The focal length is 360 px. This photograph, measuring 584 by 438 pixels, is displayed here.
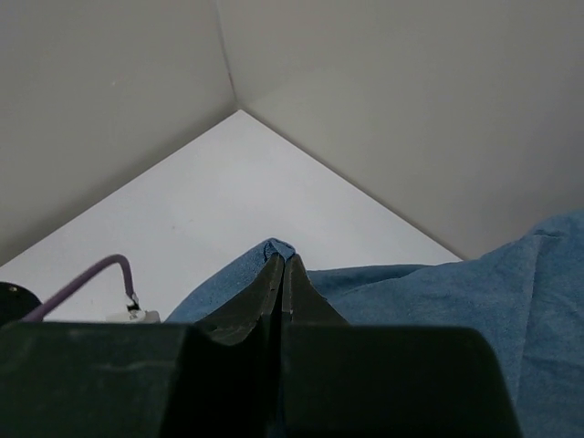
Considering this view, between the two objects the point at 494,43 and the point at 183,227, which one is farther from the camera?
the point at 183,227

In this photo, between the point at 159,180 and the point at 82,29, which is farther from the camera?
the point at 159,180

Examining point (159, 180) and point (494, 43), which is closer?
point (494, 43)

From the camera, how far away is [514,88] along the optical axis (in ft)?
1.133

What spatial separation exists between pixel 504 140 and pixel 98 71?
23.09 inches

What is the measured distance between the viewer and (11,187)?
0.566 m

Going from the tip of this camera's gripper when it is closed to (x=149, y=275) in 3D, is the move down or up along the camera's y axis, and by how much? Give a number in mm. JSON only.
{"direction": "down", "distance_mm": 74}

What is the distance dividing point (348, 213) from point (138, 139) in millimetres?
420

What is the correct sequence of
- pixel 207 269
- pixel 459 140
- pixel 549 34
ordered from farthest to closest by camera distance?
1. pixel 207 269
2. pixel 459 140
3. pixel 549 34

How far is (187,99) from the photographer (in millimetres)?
707

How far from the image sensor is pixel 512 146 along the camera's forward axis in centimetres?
38.3

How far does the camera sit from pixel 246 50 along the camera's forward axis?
0.641m

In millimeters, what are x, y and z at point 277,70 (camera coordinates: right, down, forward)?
(-38, -249, 610)

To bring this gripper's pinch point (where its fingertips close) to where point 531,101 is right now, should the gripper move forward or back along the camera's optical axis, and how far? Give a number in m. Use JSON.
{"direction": "forward", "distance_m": 0.192}

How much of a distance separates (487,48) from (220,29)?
496 mm

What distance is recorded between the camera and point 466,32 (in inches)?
13.60

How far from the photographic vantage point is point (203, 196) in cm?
65.2

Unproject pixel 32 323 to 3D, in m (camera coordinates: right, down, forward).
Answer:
(-0.026, 0.010, 0.034)

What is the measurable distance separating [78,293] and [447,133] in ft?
1.923

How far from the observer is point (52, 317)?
538 mm

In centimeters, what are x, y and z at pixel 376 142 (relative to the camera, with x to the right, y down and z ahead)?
(11.5, -11.1, 53.9)

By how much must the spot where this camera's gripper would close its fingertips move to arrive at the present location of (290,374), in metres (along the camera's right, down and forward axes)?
(0.005, -0.005, -0.118)

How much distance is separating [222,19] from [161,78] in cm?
15.2

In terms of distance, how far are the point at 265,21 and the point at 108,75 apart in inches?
10.58

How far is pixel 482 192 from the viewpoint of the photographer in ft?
1.479

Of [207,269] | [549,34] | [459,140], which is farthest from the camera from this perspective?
[207,269]

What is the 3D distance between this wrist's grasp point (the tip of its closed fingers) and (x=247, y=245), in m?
0.447
